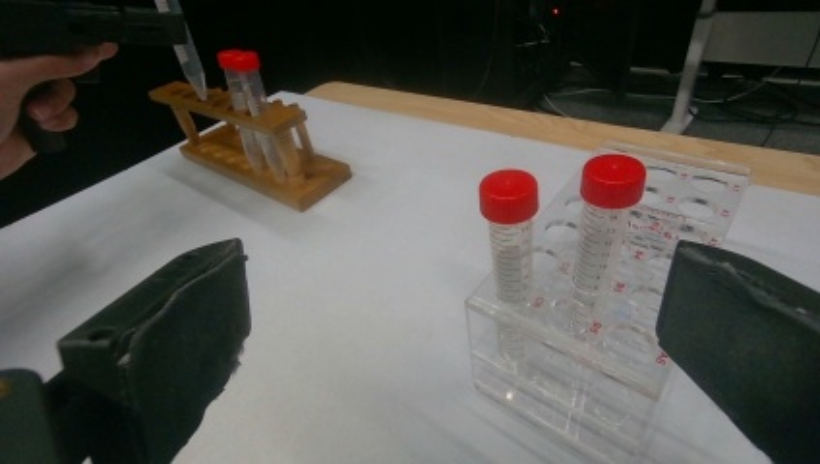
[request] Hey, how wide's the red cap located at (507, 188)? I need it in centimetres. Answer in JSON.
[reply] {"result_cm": 1.9}
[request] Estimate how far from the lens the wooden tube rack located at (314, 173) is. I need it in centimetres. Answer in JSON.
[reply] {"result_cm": 40.8}
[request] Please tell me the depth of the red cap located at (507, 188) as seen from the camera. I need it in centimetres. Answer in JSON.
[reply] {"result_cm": 14.8}
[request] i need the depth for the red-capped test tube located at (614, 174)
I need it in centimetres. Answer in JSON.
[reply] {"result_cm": 14.5}
